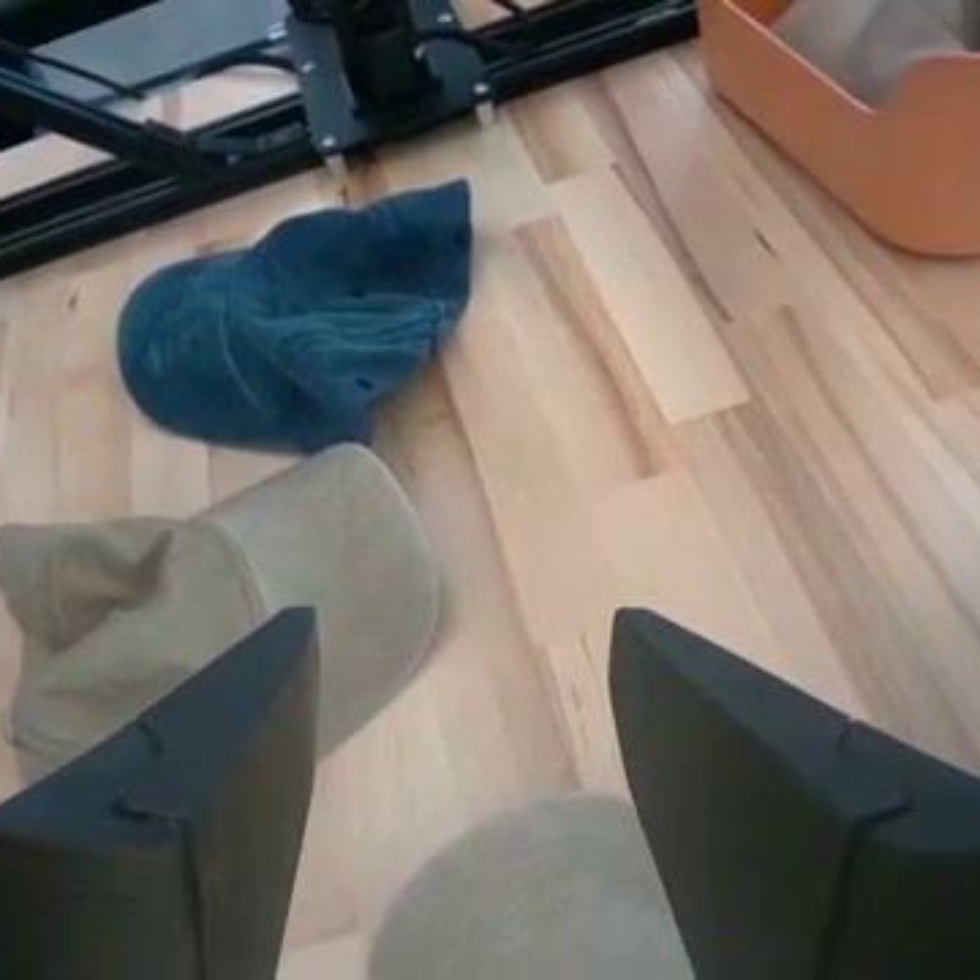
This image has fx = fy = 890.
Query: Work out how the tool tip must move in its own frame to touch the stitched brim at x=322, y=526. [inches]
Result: 1.6 inches left, 3.5 inches down, 9.9 inches forward
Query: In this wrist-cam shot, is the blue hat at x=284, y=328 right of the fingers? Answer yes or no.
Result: no
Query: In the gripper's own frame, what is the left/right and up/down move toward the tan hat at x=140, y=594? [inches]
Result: 4.7 inches left, 4.6 inches down
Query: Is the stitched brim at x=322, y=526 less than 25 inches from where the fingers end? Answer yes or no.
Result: yes
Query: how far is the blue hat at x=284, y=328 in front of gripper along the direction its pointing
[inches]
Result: 14.3 inches
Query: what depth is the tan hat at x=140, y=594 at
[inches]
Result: 14.9 inches
